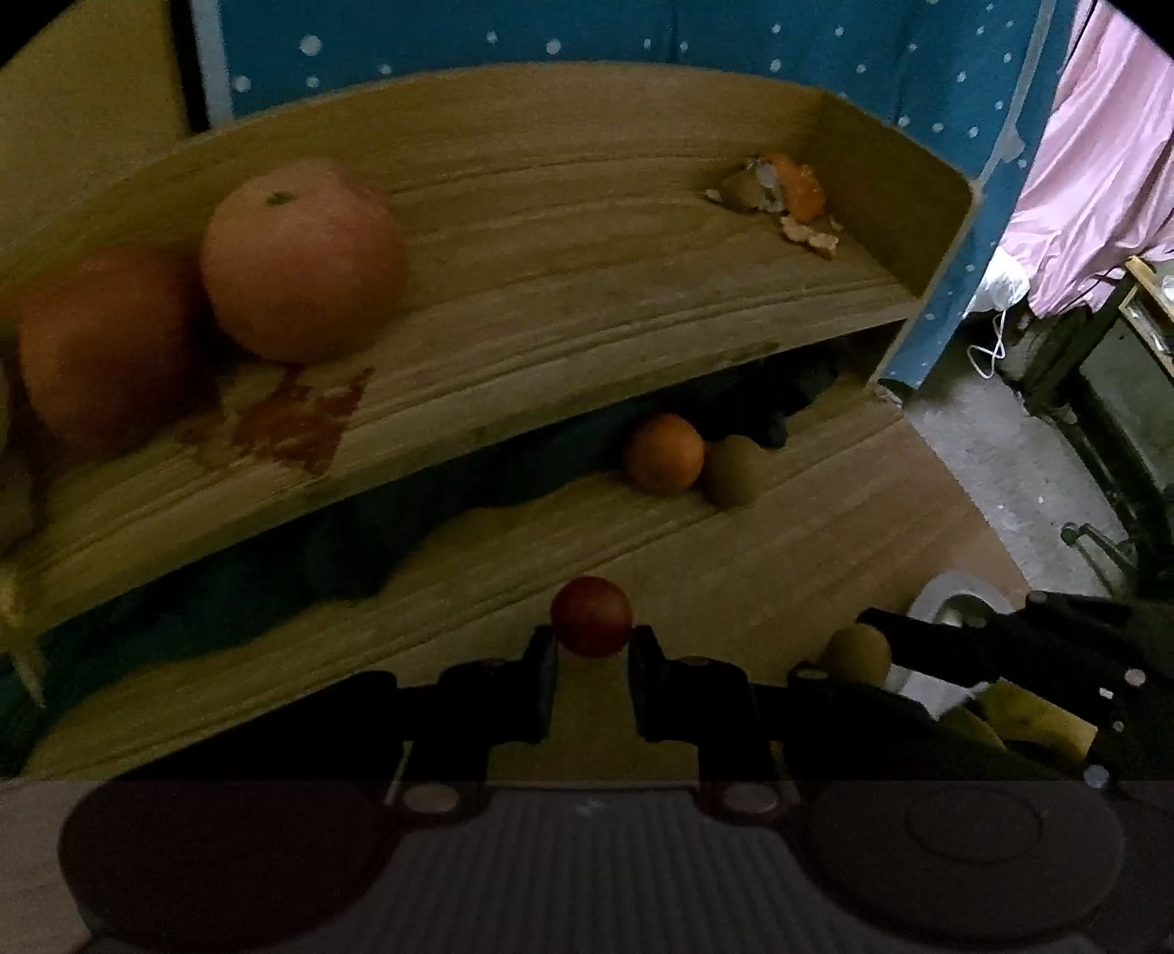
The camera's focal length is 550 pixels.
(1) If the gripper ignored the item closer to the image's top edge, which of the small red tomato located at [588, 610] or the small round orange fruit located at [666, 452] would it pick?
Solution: the small red tomato
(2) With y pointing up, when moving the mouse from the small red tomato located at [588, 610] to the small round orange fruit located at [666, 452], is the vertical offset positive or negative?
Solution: positive
